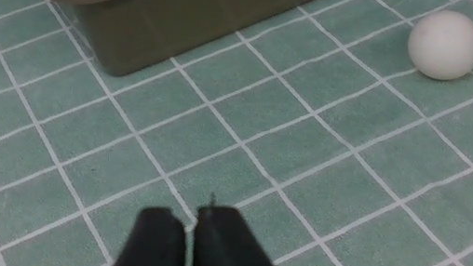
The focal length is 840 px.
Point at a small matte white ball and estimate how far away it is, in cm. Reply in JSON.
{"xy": [445, 46], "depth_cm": 47.5}
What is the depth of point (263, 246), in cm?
42.1
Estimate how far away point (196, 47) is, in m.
0.545
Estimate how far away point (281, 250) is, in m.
0.417
